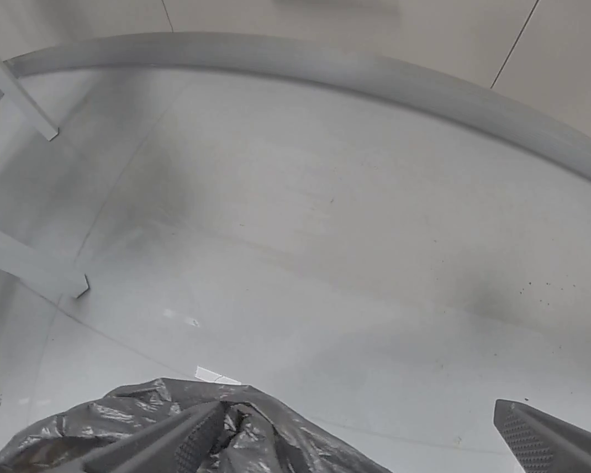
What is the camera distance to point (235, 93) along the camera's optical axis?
1.537 feet

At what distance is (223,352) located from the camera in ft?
0.978

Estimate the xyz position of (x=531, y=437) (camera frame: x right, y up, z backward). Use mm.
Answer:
(64, -57, -51)

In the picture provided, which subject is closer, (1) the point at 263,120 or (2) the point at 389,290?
(2) the point at 389,290

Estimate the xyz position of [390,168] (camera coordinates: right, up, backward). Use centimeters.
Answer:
(12.8, 9.5, -37.5)

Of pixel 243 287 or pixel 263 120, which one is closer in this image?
pixel 243 287

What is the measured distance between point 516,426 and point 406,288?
0.828 ft

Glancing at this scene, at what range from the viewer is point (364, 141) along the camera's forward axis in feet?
1.307

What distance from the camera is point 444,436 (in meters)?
0.231

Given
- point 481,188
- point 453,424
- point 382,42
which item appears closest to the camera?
point 453,424

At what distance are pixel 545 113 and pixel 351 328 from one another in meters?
0.370

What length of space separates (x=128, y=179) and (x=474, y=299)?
0.507m

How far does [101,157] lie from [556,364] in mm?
742

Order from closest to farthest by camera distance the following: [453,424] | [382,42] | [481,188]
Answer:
[453,424] → [382,42] → [481,188]

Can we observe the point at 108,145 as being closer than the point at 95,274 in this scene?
No

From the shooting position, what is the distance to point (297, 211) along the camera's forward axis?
360mm

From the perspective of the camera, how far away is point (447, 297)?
0.294 metres

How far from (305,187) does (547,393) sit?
40.6 cm

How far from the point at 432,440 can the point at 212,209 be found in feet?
1.235

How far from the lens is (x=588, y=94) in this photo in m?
0.211

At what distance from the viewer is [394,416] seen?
0.817ft

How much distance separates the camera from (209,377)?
28.8 centimetres

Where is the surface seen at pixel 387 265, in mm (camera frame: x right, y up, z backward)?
(106, -33, -319)
